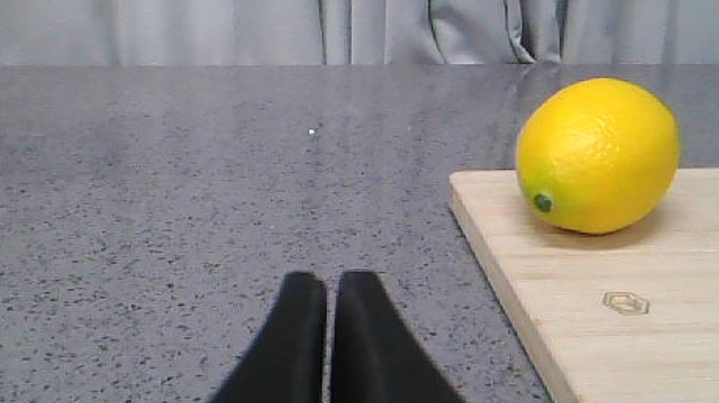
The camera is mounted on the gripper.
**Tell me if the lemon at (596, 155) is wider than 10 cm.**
no

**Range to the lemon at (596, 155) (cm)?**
33

